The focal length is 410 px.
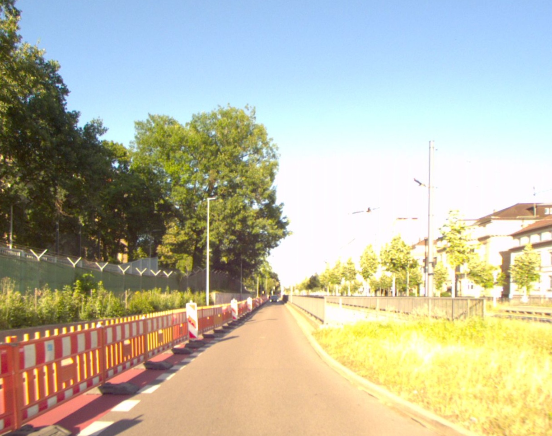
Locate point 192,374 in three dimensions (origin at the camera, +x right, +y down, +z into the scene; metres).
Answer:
(-1.75, 3.23, 8.00)

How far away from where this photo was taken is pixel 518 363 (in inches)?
349

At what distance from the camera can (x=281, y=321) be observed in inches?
954

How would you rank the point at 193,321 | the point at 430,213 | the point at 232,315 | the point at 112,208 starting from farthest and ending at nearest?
the point at 112,208
the point at 430,213
the point at 232,315
the point at 193,321

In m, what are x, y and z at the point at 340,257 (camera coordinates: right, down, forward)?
(8.85, 5.85, 59.69)

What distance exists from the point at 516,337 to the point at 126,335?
1113cm

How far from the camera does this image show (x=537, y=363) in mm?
8803

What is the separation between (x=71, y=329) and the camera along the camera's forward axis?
1082cm

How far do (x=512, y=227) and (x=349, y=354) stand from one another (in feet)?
286

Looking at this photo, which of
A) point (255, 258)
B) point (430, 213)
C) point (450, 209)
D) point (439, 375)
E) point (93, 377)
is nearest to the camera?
point (93, 377)

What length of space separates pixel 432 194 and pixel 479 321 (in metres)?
11.6

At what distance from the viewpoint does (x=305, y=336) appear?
1520 centimetres

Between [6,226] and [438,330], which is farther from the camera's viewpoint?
[6,226]

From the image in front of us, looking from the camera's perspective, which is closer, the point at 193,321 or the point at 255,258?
the point at 193,321

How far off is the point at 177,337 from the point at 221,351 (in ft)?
4.47

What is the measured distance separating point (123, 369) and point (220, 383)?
1.79 metres

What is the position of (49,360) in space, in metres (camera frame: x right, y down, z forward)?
(-2.79, 1.71, 4.56)

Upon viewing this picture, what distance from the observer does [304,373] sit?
27.1ft

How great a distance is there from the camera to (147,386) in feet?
22.5

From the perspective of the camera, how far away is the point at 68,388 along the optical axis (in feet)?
16.0

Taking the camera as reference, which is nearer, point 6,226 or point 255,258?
point 6,226

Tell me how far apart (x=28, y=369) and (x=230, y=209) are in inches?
1496

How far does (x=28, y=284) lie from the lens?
1387 centimetres
